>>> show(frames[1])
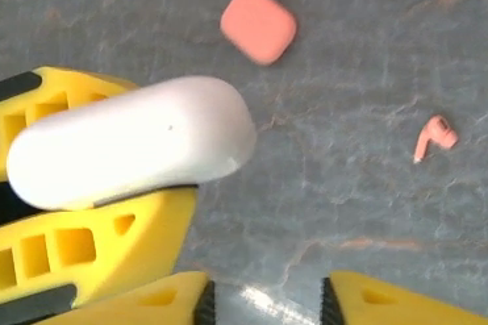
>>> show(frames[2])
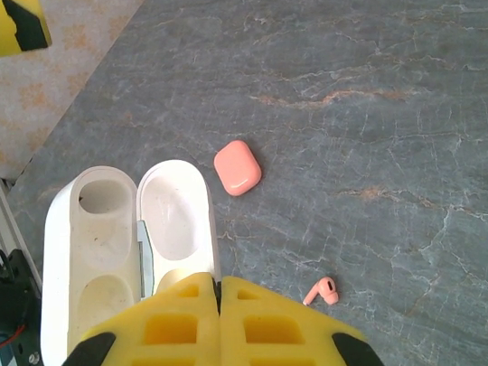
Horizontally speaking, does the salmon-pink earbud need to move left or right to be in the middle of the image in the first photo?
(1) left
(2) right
(1) left
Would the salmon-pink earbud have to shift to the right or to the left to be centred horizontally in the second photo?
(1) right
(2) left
(2) left
